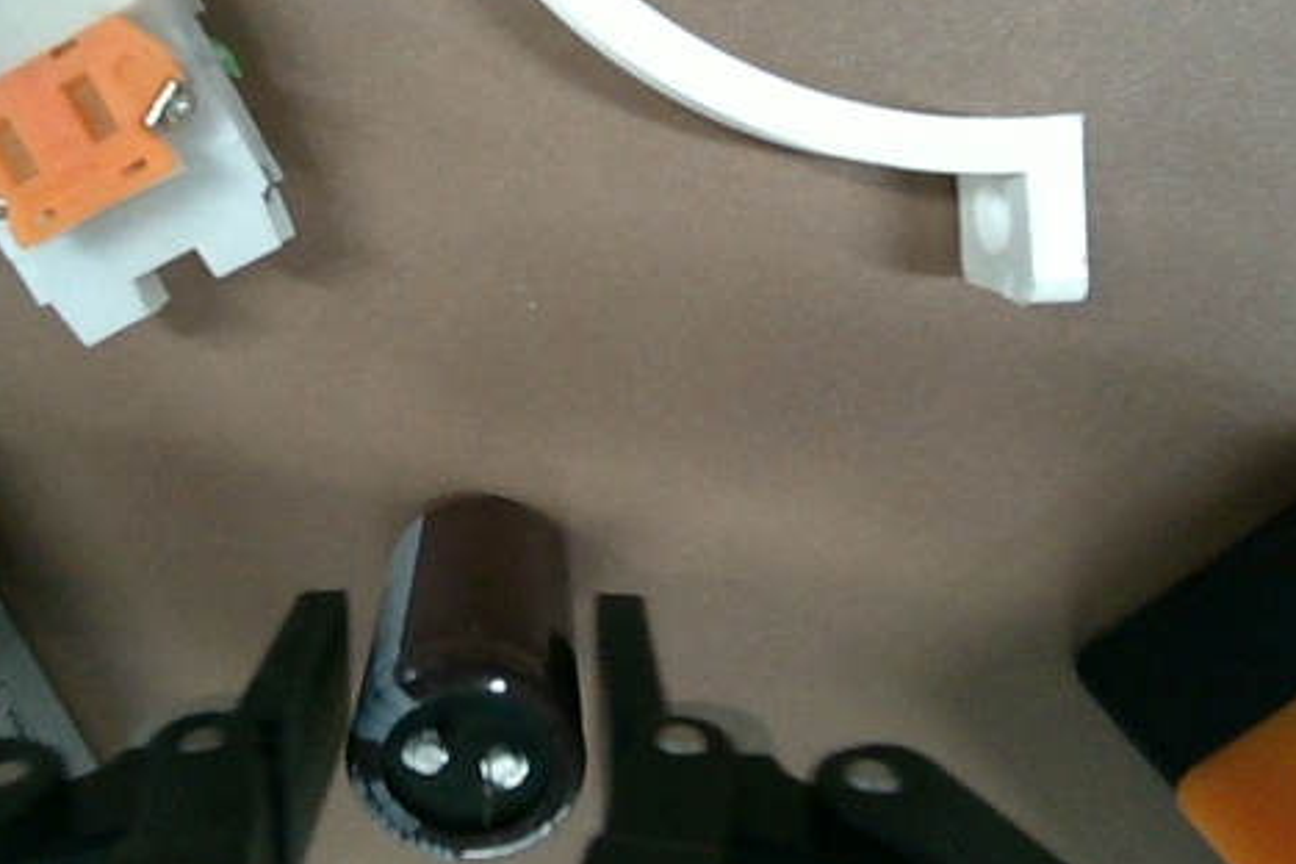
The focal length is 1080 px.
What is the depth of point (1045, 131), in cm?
13.3
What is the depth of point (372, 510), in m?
0.174
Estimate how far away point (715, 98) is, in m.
0.136
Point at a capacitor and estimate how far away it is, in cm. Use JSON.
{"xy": [466, 760], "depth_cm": 12.9}
